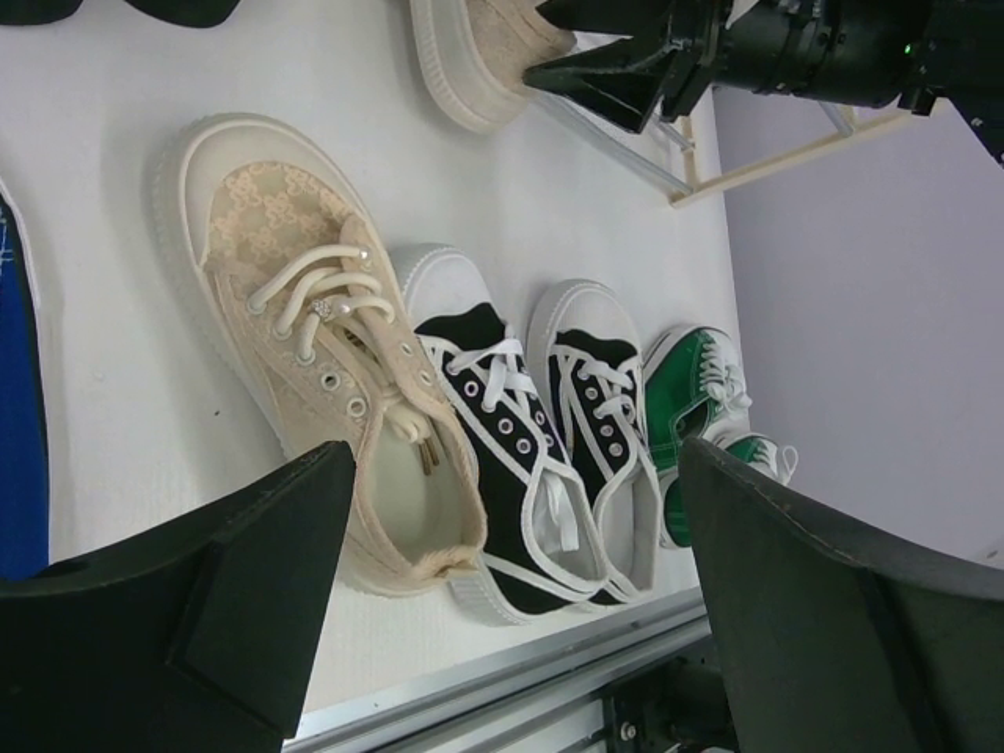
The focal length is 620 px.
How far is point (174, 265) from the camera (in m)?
0.28
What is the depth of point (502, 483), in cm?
34.7
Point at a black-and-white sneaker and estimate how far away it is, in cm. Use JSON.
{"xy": [542, 565], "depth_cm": 34.5}
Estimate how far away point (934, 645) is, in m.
0.06
